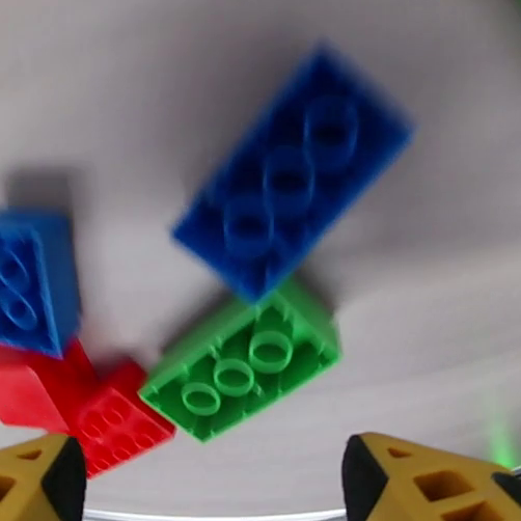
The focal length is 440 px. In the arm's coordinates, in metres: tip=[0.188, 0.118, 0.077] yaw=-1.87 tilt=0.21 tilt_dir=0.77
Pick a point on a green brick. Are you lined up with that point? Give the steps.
Green brick: pixel (251, 353)
Going straight down, the gripper lands at: (253, 359)
Offset right in the image ≈ 0.000 m
Offset up in the image ≈ 0.003 m
Image right, in the arm's axes = (cos(yaw), sin(yaw)) = (cos(-1.87), sin(-1.87)) = (-0.295, -0.956)
Image up, in the arm's axes = (-sin(yaw), cos(yaw)) = (0.956, -0.295)
Move = offset right × image right + offset up × image up = 0.000 × (-0.295, -0.956) + 0.003 × (0.956, -0.295) = (0.003, -0.001) m
Goal = tip + move = (0.188, 0.118) + (0.003, -0.001) = (0.191, 0.117) m
Length of the move = √(0.003² + (-0.001)²) = 0.003 m
Lined up (within 0.02 m)? 0.003 < 0.02, so yes
